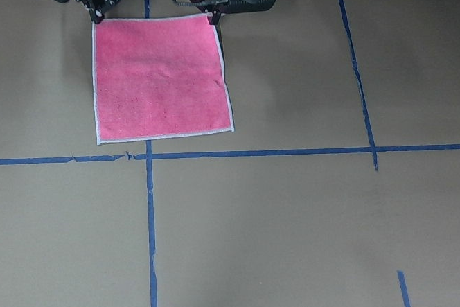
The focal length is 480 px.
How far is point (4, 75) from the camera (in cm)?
88.2
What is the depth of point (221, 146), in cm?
84.6
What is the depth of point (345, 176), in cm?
83.5
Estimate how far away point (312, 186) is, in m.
0.822
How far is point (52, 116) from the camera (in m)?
0.852
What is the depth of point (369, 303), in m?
0.745
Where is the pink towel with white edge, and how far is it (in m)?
(159, 77), 0.893 m
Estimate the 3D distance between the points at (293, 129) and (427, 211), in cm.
26.0
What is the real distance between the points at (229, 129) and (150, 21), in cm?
27.1
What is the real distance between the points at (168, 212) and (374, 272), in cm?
34.3
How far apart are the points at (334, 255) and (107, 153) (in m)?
0.414
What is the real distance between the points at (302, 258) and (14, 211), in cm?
47.7
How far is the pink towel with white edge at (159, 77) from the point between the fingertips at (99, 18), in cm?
15.4
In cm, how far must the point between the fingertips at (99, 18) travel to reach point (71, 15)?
10.1
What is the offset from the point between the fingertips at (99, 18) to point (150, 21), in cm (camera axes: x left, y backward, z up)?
-8.8, -7.9, 0.8
